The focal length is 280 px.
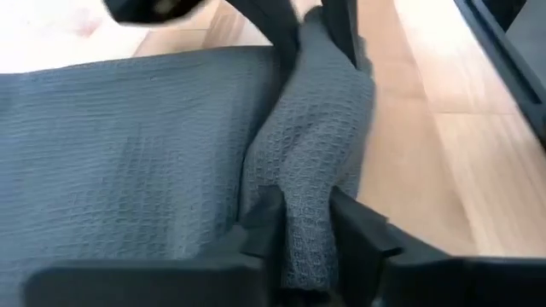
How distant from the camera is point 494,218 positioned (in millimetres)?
112

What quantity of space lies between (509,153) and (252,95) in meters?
0.127

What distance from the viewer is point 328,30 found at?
0.133 meters

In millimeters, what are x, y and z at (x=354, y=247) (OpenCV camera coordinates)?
(21, 25, 75)

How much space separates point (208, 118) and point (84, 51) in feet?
0.439

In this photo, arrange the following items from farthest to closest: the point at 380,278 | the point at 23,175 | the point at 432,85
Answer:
the point at 432,85 > the point at 23,175 > the point at 380,278

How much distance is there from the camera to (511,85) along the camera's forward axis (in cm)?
15.5

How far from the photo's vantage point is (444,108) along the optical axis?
5.86 inches

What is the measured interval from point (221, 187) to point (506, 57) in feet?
0.626

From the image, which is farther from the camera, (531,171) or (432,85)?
(432,85)

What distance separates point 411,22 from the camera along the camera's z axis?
199 mm

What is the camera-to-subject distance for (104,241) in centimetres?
10.9

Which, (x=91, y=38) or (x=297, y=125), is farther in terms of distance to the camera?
(x=91, y=38)

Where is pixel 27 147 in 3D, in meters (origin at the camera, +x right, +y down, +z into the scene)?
(-0.128, -0.005, 0.141)

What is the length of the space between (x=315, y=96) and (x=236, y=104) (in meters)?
0.044

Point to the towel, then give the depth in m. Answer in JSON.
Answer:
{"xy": [128, 162], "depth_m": 0.130}

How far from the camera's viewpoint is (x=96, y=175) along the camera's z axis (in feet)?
0.414

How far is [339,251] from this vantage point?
8.8 centimetres
